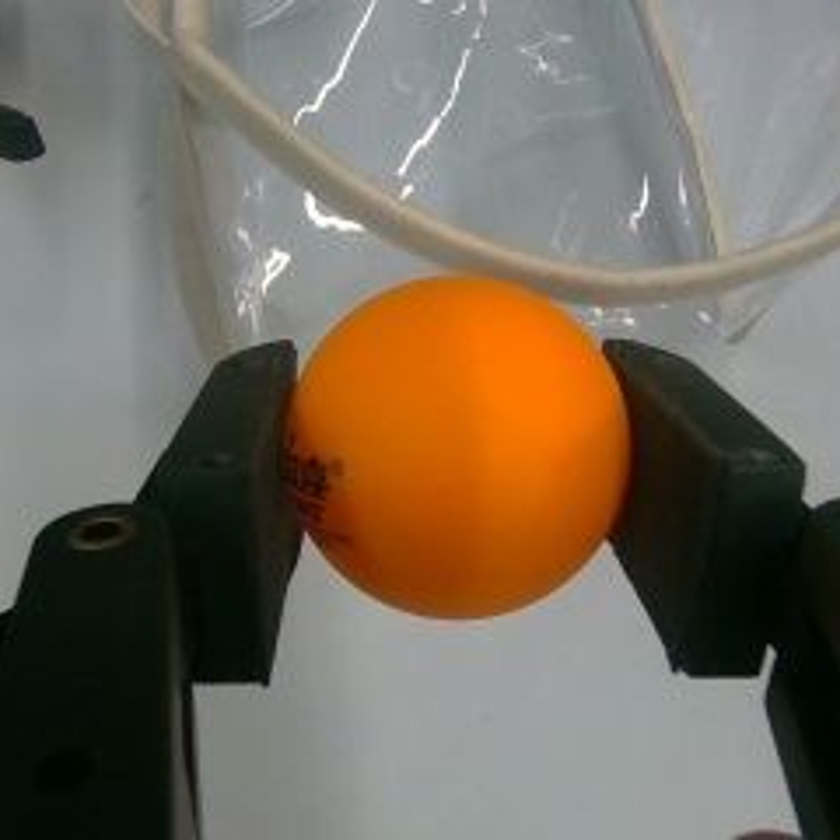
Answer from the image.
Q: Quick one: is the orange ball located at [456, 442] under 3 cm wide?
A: No.
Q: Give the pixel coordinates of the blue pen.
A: No blue pen visible.
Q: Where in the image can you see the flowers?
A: Not in the image.
